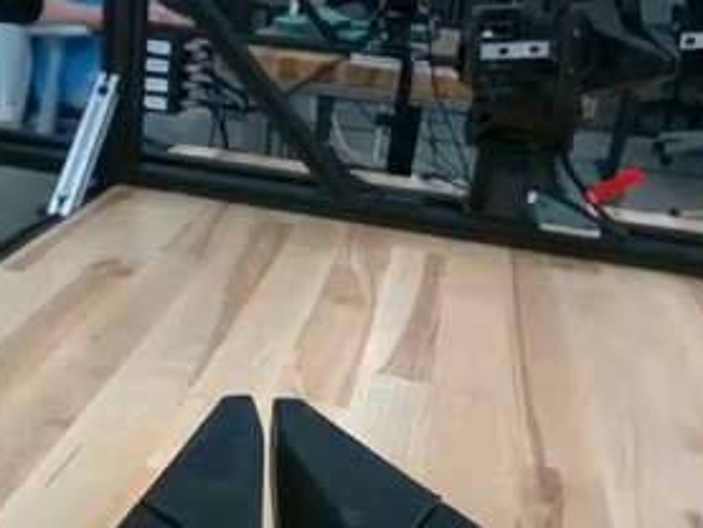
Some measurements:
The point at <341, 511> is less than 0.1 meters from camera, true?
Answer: yes
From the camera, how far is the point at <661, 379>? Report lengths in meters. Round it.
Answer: approximately 0.56 meters
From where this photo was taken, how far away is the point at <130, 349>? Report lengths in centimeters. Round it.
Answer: approximately 49 centimeters
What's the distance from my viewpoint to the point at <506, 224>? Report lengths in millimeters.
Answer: approximately 771 millimeters
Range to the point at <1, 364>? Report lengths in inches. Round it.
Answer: approximately 18 inches
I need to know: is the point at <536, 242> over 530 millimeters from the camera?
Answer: yes
